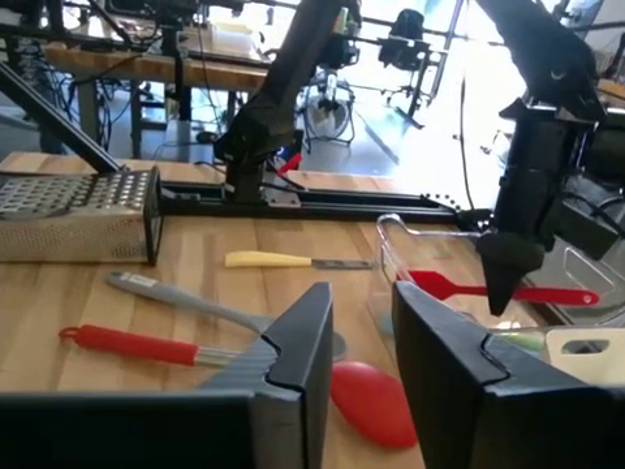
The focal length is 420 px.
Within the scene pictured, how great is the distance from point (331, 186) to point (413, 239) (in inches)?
7.19

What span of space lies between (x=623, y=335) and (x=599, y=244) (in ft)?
0.320

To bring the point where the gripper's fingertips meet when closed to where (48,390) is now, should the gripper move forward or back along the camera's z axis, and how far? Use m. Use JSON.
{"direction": "forward", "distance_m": 0.240}

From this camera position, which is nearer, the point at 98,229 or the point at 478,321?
the point at 98,229

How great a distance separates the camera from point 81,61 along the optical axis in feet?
4.612

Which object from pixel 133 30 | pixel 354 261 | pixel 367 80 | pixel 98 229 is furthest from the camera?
pixel 367 80

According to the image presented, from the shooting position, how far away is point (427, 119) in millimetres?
4735

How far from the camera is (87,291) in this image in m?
0.452

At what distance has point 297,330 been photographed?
0.078m

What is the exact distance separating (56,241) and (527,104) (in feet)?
1.662

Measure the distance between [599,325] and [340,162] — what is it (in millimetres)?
2860

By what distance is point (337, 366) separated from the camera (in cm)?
36.3

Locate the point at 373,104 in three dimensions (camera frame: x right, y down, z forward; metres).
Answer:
(0.719, -1.533, 4.984)

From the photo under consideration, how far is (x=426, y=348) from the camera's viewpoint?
8.1 cm

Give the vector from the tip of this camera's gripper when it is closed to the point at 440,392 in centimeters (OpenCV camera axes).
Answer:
(0.8, 1.1, -3.3)

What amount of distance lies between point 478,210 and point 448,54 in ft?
15.096

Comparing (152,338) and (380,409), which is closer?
(380,409)

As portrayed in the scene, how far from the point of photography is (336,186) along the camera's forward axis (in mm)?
763

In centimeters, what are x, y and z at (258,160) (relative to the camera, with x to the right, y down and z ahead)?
(-7.6, -10.5, 60.9)

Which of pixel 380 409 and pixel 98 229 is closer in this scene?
pixel 380 409

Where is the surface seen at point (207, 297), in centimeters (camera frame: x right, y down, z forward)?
(-11.5, 6.9, 47.3)

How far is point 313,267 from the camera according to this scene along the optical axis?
554 millimetres

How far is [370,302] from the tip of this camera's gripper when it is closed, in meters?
0.408

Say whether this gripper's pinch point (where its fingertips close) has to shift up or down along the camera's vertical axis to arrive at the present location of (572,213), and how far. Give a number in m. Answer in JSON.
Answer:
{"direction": "up", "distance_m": 0.039}

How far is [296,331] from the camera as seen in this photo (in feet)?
0.254

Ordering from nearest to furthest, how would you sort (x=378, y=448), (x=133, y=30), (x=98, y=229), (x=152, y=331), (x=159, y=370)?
(x=378, y=448), (x=159, y=370), (x=152, y=331), (x=98, y=229), (x=133, y=30)

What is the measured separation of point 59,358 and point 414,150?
11.930 feet
